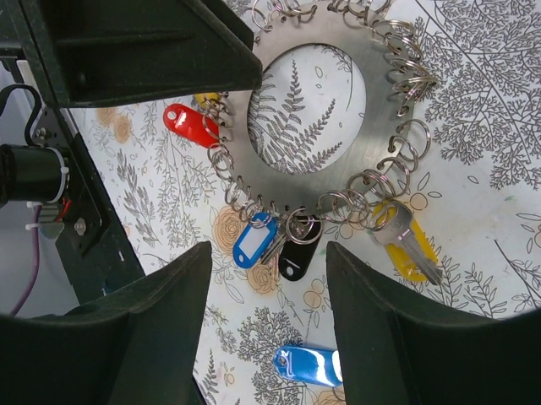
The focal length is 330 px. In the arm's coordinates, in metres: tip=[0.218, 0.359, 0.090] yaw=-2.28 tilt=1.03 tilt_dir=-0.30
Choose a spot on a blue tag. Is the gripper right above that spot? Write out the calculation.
Blue tag: pixel (305, 364)
Where the gripper would land: (333, 240)
Gap right in the picture ≈ -0.018 m
Gap up in the picture ≈ -0.081 m
Picture right, in the arm's axes = (cos(yaw), sin(yaw)) = (cos(-2.28), sin(-2.28)) = (-0.651, -0.759)
Picture up, in the arm's axes = (-sin(yaw), cos(yaw)) = (0.759, -0.651)
Move = gap right × picture right + gap up × picture up = -0.018 × (-0.651, -0.759) + (-0.081) × (0.759, -0.651) = (-0.050, 0.066) m
Target = tip + move = (0.218, 0.359) + (-0.050, 0.066) = (0.168, 0.425) m
Distance to move = √((-0.050)² + 0.066²) = 0.083 m
Lined up (within 0.02 m)? 0.083 ≥ 0.02, so no
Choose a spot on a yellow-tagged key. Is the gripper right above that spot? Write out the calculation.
Yellow-tagged key: pixel (404, 265)
Where the gripper would land: (333, 240)
Gap right in the picture ≈ 0.044 m
Gap up in the picture ≈ -0.011 m
Picture right, in the arm's axes = (cos(yaw), sin(yaw)) = (cos(-2.28), sin(-2.28)) = (-0.651, -0.759)
Picture up, in the arm's axes = (-sin(yaw), cos(yaw)) = (0.759, -0.651)
Move = gap right × picture right + gap up × picture up = 0.044 × (-0.651, -0.759) + (-0.011) × (0.759, -0.651) = (-0.037, -0.026) m
Target = tip + move = (0.218, 0.359) + (-0.037, -0.026) = (0.181, 0.333) m
Distance to move = √((-0.037)² + (-0.026)²) = 0.045 m
Lined up (within 0.02 m)? 0.045 ≥ 0.02, so no
